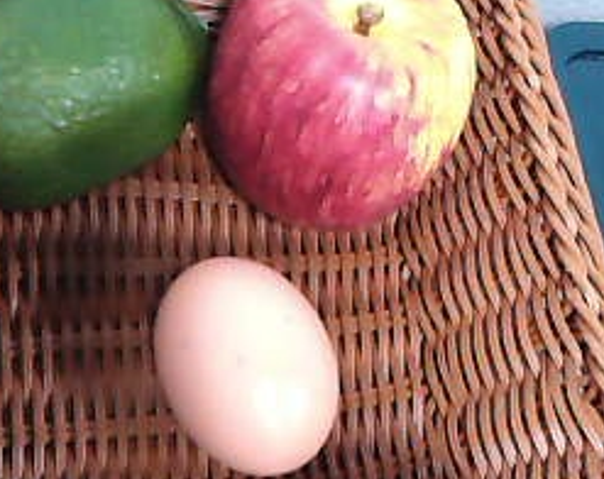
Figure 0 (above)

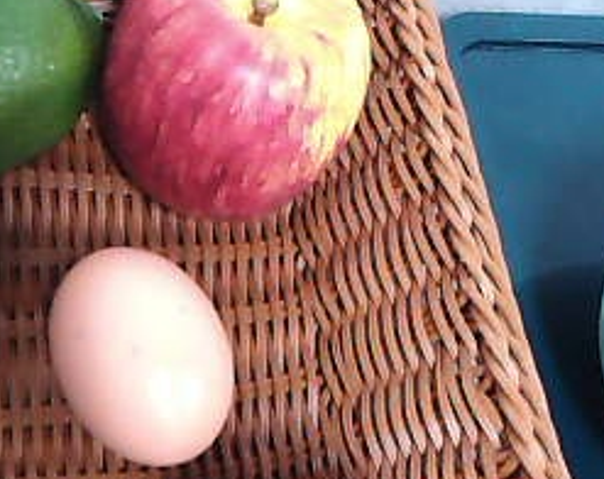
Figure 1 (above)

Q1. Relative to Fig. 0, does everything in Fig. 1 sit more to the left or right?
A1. left

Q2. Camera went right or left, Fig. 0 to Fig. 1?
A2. right

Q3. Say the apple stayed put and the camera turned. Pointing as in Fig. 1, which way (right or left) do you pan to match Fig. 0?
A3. left

